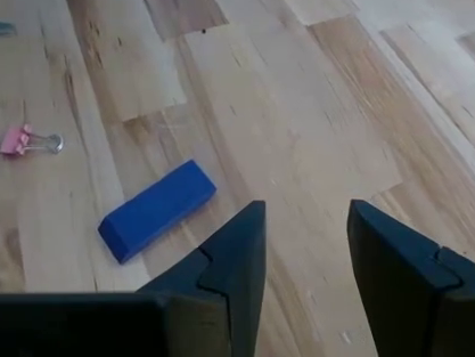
Determine the length of the small purple block. Answer in inches. No need to be exact. Use a full sentence.

In the real world, the longest dimension of the small purple block is about 2 in.

how far is it the pink binder clip at column 30, row 140 to the small purple block at column 157, row 211
Answer in inches. No need to be exact. Use a full sentence.

The actual distance between the pink binder clip and the small purple block is close to 3 in.

Would the small purple block go between two walls 1.4 in apart? Yes or no?

yes

